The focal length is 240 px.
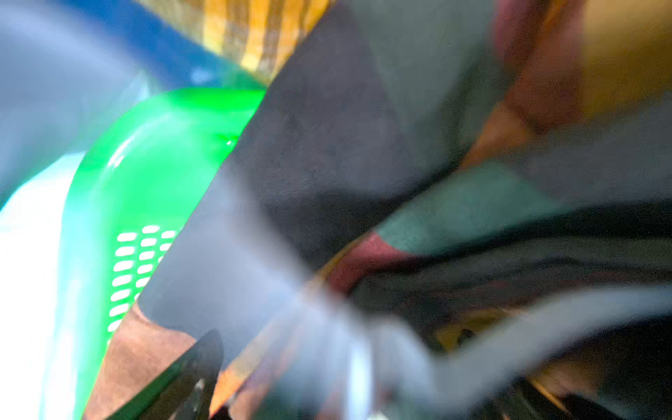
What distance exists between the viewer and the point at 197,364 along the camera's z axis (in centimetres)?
8.1

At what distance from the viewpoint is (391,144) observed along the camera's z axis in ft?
0.29

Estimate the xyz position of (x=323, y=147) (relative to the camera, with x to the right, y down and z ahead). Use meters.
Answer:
(-0.005, -0.021, 0.088)

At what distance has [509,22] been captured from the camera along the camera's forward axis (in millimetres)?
74

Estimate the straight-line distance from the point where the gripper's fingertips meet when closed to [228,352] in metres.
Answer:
0.06

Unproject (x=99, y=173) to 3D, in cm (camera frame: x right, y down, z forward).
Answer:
(-11.0, -1.5, 10.9)

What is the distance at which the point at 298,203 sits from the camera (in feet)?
0.33

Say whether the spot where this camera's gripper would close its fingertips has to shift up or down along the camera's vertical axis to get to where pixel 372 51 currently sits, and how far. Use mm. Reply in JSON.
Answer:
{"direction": "up", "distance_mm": 96}

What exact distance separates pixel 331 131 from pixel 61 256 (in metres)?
0.14

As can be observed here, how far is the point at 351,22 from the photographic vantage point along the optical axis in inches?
2.82

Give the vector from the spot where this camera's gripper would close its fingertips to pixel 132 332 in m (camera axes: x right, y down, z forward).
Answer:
(-0.091, 0.000, 0.008)

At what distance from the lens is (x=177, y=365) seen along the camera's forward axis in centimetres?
7.5

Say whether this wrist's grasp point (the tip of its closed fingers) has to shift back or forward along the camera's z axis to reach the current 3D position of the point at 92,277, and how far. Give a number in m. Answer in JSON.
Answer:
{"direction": "forward", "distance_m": 0.021}

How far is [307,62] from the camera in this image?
0.07m

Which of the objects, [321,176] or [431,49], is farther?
[321,176]

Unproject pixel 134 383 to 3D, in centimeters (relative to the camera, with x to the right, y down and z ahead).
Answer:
(-8.8, 7.1, 10.2)

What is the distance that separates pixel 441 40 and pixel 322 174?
0.186 ft

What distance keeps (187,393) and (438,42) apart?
13.3 centimetres

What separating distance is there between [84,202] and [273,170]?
0.09 m

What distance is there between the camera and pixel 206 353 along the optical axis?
0.09m

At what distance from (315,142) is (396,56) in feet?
0.12

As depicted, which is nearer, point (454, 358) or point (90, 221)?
point (454, 358)

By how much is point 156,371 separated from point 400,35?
15.6cm

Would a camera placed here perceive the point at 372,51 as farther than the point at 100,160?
No

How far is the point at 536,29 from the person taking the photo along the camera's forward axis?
0.244 ft
